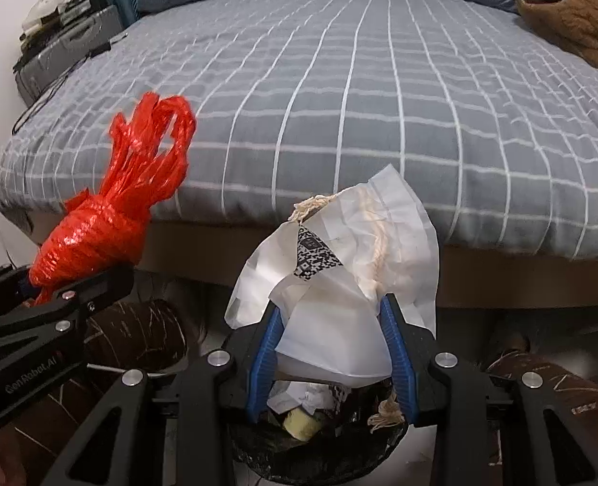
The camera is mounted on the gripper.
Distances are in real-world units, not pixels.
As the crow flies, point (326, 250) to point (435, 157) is 6 in.
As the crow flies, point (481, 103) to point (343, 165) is 7 in.
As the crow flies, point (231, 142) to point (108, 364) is 14 in.
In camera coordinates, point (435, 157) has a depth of 8 in.
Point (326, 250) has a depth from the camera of 4 in.
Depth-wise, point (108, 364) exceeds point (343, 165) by 5 in.
